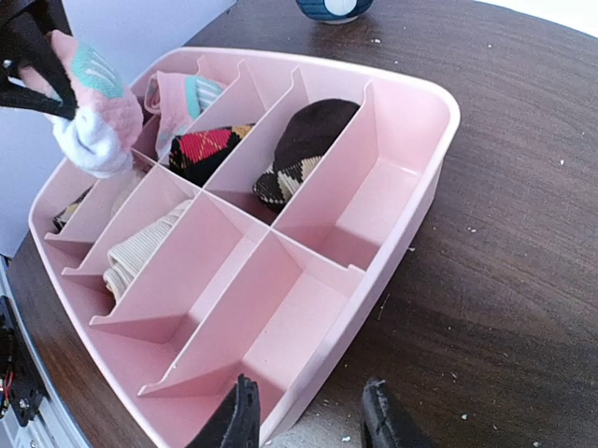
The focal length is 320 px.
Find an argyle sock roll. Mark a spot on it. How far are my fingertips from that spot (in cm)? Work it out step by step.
Where the fingertips would meet: at (308, 391), depth ≈ 9.2 cm
Argyle sock roll: at (314, 128), depth ≈ 20.1 cm
Forward = object depth − fingertip depth = 20.1 − 9.2 = 10.9 cm
Right of the fingertips ≈ 0.5 cm
Down from the fingertips ≈ -11.6 cm
Total distance = √(forward² + right² + down²) = √(10.9² + 0.5² + (-11.6)²) = 15.9 cm
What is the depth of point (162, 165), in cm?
21.8
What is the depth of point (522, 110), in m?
0.237
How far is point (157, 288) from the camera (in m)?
0.189
